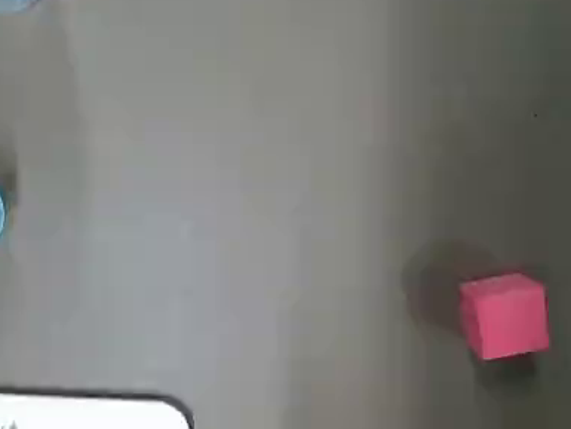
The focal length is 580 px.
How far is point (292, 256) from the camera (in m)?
0.570
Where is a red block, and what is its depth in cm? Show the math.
Location: (503, 309)
Opposite edges: (461, 323), (546, 308)
Size in the image = √((546 − 461)² + (323 − 308)²) = 86 px
True size ≈ 8.1 cm
Depth = focal length × true size ÷ size in the image = 580 × 8.1 ÷ 86 = 54.6 cm
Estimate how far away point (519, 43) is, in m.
0.522
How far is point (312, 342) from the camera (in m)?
0.590
